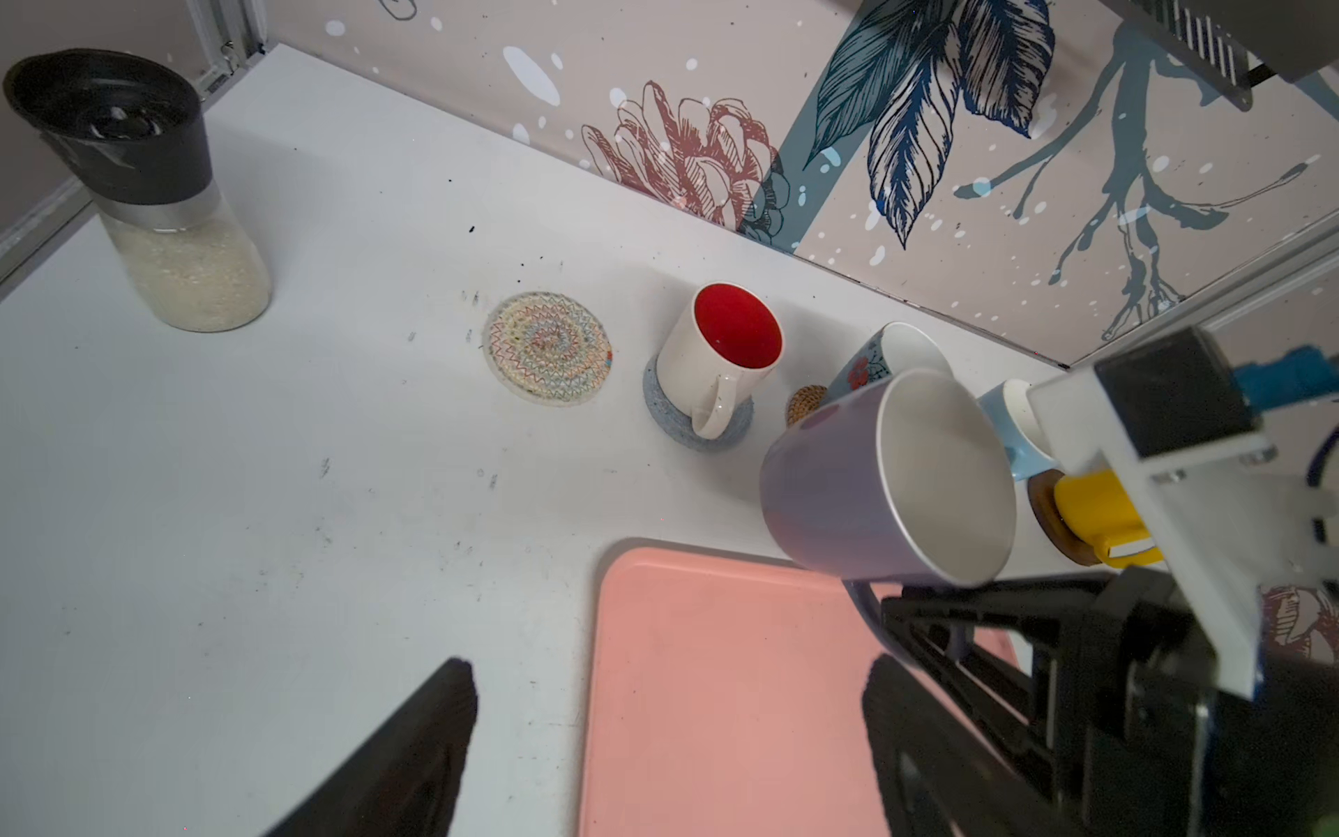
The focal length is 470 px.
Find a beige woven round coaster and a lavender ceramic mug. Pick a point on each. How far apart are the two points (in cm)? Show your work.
Beige woven round coaster: pixel (551, 353), depth ≈ 38.7 cm
Lavender ceramic mug: pixel (848, 492), depth ≈ 20.1 cm
Offset across the image ≈ 18.8 cm
Depth offset = 38.7 - 20.1 = 18.6 cm
Distance = √(offset across the image² + depth offset²) = √(18.8² + 18.6²) = 26.4 cm
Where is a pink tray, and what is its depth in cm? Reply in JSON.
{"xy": [736, 649], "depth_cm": 33.3}
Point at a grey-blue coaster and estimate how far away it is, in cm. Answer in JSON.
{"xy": [676, 425], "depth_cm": 40.3}
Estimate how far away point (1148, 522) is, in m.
0.143
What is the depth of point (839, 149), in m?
0.547
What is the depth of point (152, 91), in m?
0.230
